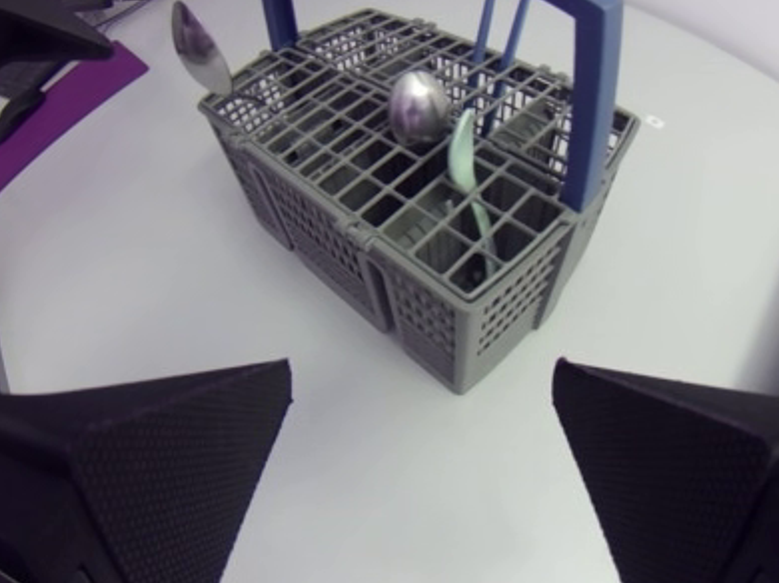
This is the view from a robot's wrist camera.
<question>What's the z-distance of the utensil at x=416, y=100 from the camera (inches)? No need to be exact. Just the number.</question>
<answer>7</answer>
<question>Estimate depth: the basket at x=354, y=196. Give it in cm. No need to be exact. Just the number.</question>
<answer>20</answer>
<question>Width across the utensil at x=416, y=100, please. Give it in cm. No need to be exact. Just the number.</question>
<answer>3</answer>
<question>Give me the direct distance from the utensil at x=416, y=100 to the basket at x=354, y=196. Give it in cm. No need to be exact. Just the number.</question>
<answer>5</answer>
